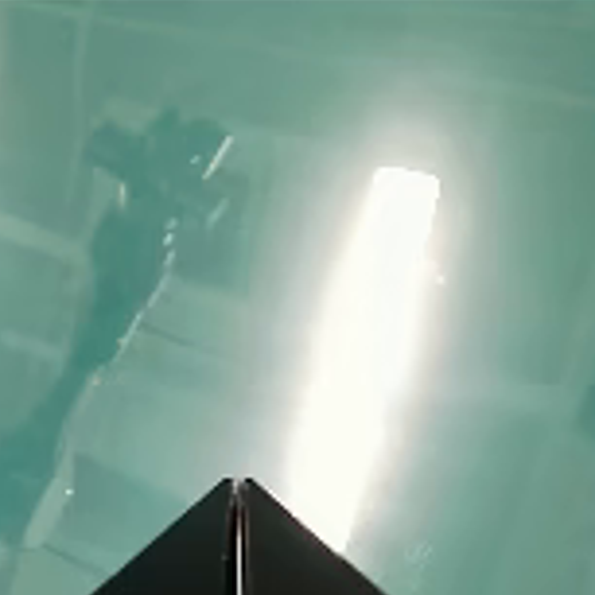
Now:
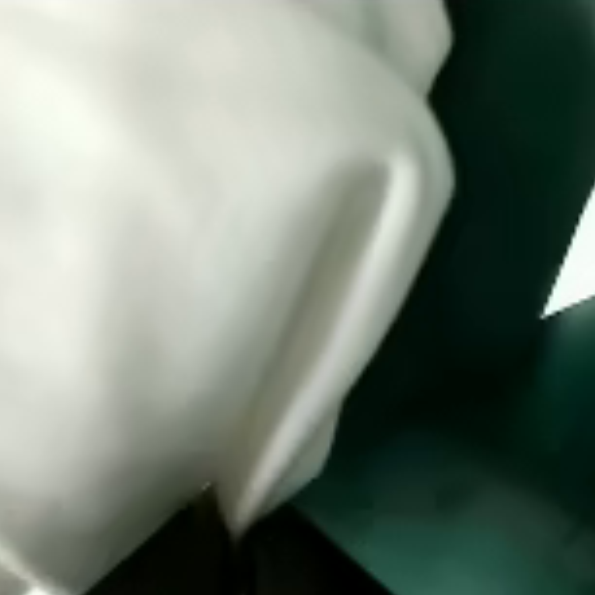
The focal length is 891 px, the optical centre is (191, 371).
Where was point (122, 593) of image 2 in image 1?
on the gripper
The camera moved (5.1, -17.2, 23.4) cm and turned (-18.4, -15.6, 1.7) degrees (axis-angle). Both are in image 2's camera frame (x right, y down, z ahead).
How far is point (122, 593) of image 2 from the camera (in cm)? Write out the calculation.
In image 1: it moves with the camera, so can't triangulate
Depth by eye ≈ 11.8 cm
